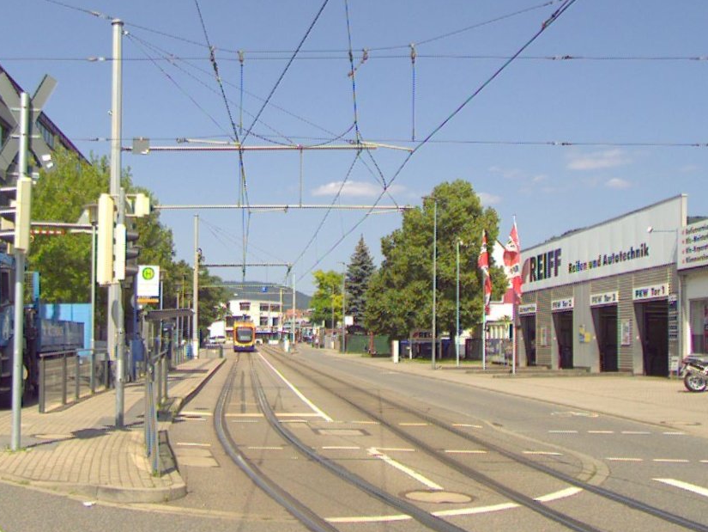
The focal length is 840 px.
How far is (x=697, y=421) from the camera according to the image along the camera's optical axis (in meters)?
17.2

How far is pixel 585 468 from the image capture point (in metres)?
10.4

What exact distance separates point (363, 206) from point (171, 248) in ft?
130

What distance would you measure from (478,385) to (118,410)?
15.7m

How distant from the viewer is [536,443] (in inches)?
504

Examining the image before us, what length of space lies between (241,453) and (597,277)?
3319cm

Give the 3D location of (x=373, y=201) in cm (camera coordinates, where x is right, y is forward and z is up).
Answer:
(46, 2340, 167)

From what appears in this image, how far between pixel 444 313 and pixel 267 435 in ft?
155

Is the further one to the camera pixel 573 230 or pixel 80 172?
pixel 573 230

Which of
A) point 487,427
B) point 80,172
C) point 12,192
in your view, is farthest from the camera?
point 80,172

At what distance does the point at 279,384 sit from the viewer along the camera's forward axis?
2478cm

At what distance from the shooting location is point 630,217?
38.1 meters

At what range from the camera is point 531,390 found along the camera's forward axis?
83.1 ft

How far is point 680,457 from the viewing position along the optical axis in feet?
39.7

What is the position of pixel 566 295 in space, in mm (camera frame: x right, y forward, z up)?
(10493, 44841, -1466)

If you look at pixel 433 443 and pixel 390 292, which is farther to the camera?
pixel 390 292

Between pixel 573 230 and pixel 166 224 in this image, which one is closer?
pixel 573 230

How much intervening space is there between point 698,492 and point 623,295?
30782 millimetres

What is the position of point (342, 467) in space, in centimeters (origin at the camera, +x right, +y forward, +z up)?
(-15, 982, -224)

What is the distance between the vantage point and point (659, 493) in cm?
884

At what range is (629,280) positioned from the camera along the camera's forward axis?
38226mm

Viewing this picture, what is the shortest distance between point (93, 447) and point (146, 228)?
4456 centimetres

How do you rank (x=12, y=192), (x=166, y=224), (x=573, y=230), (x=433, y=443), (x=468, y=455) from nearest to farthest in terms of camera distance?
1. (x=12, y=192)
2. (x=468, y=455)
3. (x=433, y=443)
4. (x=573, y=230)
5. (x=166, y=224)
